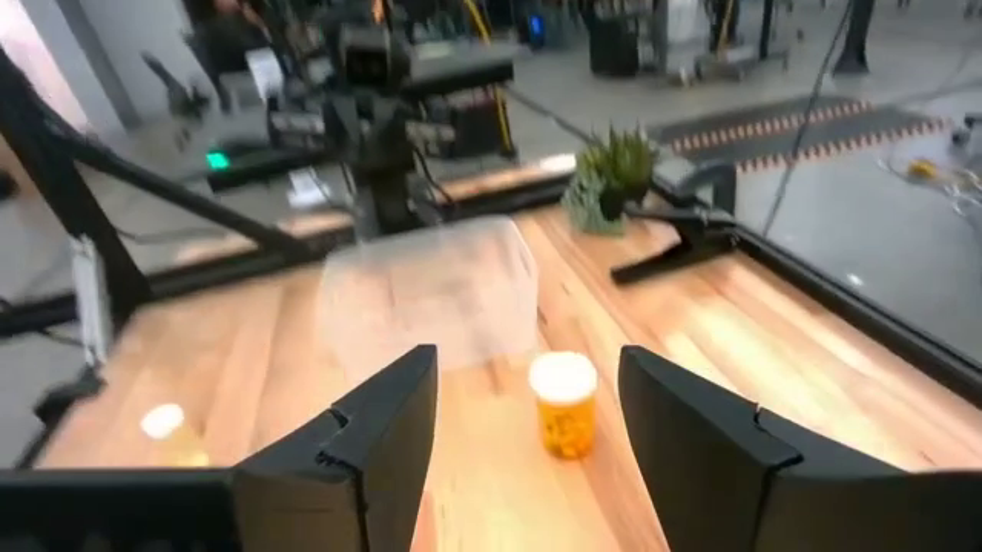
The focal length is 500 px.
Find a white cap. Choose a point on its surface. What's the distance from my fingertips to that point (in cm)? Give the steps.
Where the fingertips would meet: pixel (536, 364), depth ≈ 10.9 cm
White cap: pixel (563, 373), depth ≈ 34.7 cm
Ahead = object depth − fingertip depth = 34.7 − 10.9 = 23.8 cm
Right of the fingertips ≈ 4.2 cm
Down from the fingertips ≈ 4.7 cm
Straight-line distance = √(ahead² + right² + down²) = √(23.8² + 4.2² + 4.7²) = 24.6 cm
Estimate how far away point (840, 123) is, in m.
3.139
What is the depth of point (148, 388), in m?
0.507
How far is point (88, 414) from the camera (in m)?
0.484
